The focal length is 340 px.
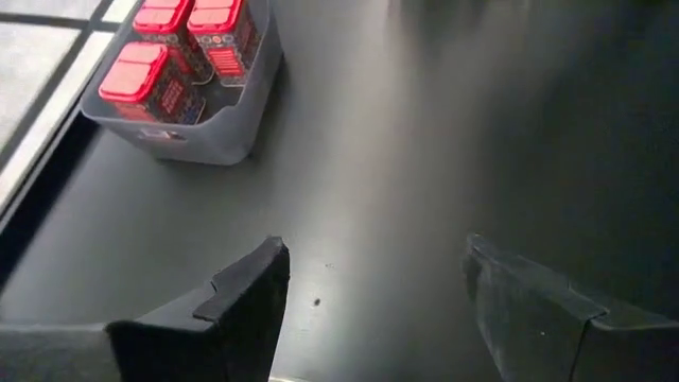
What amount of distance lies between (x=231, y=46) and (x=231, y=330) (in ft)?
1.131

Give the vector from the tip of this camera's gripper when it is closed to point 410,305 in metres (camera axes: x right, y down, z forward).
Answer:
(0.047, 0.075, 0.183)

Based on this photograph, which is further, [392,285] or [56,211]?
[56,211]

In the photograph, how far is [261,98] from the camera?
37.3 centimetres

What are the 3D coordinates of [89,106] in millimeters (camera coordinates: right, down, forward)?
(-236, -82, 317)

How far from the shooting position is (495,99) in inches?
14.55

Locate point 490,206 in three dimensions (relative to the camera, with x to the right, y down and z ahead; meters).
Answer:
(0.139, 0.011, 0.321)

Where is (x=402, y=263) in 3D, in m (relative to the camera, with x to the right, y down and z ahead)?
(0.054, 0.062, 0.307)

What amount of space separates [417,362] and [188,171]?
0.967ft

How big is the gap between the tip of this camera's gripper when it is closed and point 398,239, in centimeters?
21.3

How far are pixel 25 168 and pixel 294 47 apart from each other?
0.331 m

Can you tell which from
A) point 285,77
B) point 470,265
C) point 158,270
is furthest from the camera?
point 285,77

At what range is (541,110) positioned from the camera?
0.358m

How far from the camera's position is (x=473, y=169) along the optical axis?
0.338m

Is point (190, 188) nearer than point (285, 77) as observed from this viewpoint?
Yes

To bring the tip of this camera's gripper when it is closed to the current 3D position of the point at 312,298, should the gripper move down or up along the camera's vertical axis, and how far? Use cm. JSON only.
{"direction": "down", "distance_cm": 7.3}

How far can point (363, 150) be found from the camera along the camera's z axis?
1.182 feet

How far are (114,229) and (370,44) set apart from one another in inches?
14.07

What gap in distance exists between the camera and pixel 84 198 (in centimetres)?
37.2

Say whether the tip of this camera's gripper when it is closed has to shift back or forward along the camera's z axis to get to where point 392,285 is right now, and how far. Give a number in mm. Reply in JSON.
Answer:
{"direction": "forward", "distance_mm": 191}

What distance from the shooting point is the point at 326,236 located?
326 millimetres

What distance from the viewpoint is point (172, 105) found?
345mm

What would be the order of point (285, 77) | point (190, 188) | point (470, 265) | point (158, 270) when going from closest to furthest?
1. point (470, 265)
2. point (158, 270)
3. point (190, 188)
4. point (285, 77)

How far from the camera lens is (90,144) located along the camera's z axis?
0.402 metres

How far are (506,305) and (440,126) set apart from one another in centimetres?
30.5

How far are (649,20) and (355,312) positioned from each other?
18.37 inches

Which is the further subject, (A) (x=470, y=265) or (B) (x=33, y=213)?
(B) (x=33, y=213)
